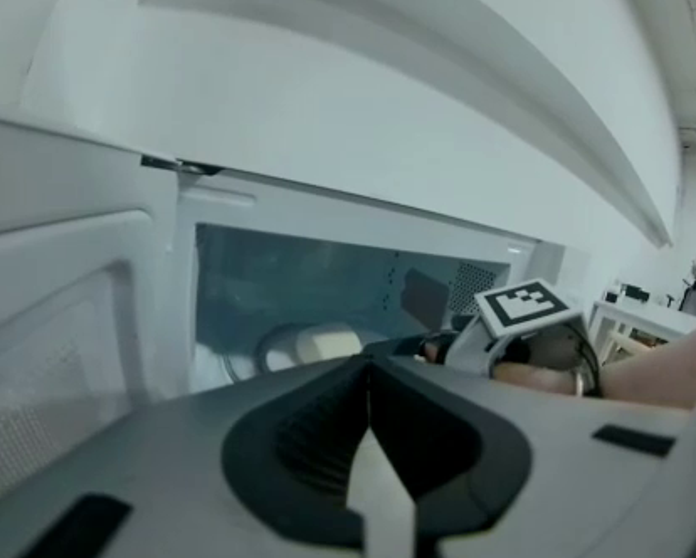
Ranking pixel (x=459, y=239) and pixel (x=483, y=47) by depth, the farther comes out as pixel (x=483, y=47).
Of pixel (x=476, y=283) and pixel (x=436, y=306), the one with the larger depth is pixel (x=436, y=306).
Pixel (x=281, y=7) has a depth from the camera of 12.6 inches.
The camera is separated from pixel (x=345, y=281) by 18.6 inches.
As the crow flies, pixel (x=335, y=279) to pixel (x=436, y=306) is 7.5 inches.
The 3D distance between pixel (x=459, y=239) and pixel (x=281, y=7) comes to 22.0 inches.
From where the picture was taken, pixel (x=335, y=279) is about 18.2 inches away.
